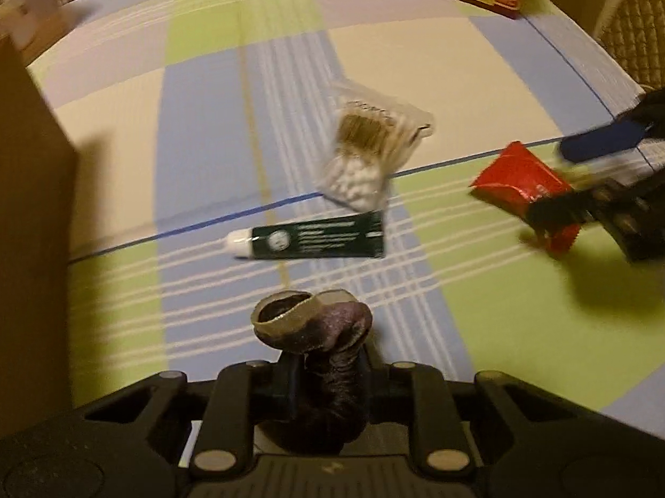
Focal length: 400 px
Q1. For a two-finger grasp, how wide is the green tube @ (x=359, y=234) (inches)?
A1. 0.8in

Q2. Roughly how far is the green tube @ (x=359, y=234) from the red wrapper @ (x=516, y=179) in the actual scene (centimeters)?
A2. 9.5cm

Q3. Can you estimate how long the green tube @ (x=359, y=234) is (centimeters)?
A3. Maybe 8.2cm.

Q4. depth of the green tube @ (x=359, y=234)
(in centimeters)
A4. Somewhere near 20.8cm.

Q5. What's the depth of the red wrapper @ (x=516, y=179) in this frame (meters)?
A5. 0.207m.

